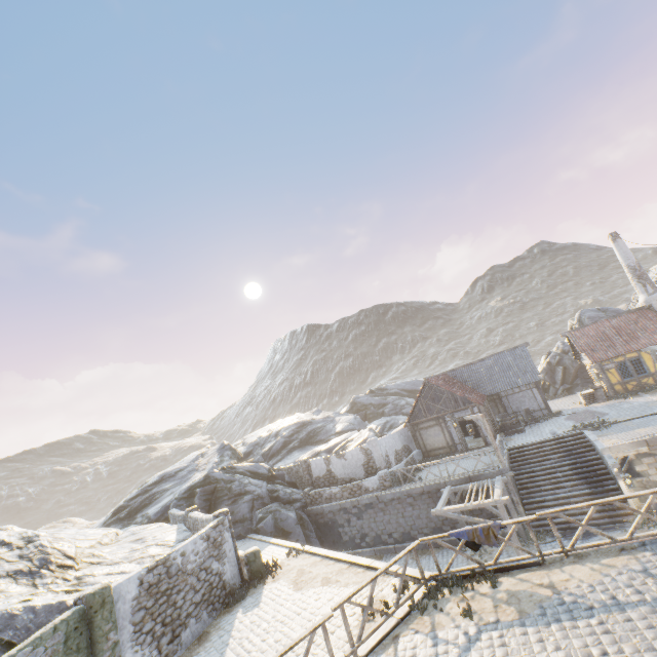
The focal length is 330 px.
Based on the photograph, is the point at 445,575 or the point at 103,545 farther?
the point at 103,545

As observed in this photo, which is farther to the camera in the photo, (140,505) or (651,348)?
(140,505)

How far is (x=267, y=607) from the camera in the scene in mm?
11906

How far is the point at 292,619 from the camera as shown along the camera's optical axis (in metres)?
10.6

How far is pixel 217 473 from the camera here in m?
24.8

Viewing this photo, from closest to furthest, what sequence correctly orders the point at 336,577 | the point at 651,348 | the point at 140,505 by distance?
1. the point at 336,577
2. the point at 651,348
3. the point at 140,505

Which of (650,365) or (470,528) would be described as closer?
(470,528)

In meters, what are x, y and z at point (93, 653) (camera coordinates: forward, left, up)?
(8.74, 6.24, -8.65)

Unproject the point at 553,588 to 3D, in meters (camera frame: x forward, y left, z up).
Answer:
(8.09, -5.55, -6.41)

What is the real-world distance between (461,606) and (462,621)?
1.90 ft

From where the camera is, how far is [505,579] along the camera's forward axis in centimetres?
903

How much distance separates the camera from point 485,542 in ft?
31.7

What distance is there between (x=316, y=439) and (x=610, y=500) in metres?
29.5

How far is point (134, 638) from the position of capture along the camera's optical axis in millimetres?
9781

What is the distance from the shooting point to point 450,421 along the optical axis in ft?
82.6

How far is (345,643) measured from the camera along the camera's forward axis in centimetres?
869

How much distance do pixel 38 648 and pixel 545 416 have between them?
30.4 metres

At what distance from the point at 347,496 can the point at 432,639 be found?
1540 cm

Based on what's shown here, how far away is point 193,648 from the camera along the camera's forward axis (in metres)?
10.9

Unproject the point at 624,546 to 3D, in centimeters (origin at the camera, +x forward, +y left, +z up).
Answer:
(871, -785, -578)

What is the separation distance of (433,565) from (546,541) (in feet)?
18.5

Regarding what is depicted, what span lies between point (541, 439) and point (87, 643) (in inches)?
917

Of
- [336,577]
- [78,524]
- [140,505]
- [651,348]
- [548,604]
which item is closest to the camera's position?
[548,604]
